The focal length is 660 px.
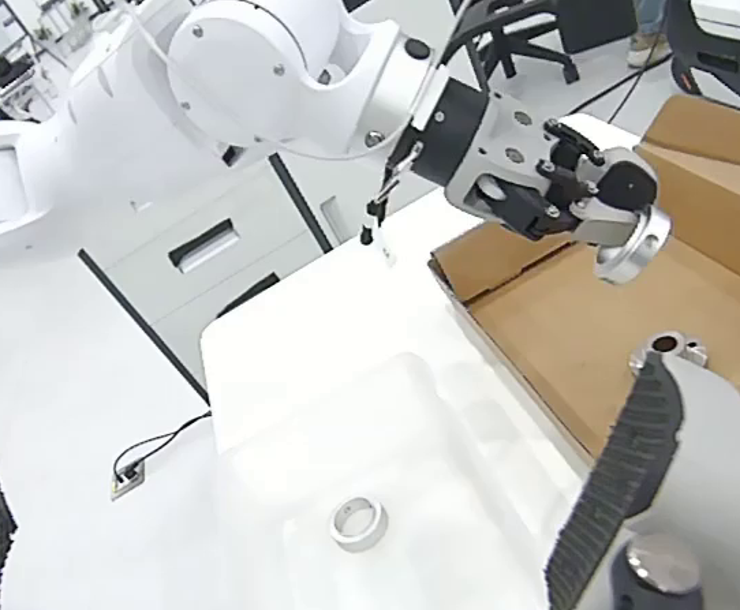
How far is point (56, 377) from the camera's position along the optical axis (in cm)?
259.7

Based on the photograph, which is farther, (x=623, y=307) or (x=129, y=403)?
(x=129, y=403)

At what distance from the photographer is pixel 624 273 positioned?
0.406 meters

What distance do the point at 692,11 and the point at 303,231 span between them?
1310mm

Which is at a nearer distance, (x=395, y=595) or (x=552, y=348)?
(x=395, y=595)

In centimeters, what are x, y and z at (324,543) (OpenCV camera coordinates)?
(-4.6, 20.7, 54.8)

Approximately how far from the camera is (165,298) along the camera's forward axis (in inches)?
44.62

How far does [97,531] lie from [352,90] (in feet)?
5.691

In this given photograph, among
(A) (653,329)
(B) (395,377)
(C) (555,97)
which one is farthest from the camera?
(C) (555,97)

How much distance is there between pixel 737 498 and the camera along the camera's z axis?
0.276 ft

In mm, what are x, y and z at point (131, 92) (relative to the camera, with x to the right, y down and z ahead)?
(-140, -121, 379)

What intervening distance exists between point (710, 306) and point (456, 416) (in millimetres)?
235

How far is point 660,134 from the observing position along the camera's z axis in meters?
0.698

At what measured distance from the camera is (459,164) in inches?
15.34

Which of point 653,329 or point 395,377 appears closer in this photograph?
point 653,329

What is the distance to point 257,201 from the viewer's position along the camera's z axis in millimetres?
1111

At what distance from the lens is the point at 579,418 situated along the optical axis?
0.528 m

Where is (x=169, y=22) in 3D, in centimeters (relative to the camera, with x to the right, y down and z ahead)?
(-11.2, -15.2, 36.4)

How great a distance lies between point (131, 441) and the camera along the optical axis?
6.504 feet

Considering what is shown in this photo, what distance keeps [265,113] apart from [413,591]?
1.146 feet

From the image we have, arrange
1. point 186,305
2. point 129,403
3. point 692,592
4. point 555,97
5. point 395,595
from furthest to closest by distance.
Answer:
point 555,97 → point 129,403 → point 186,305 → point 395,595 → point 692,592

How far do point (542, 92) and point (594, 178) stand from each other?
2292 mm

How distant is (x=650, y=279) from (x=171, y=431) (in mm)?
1612
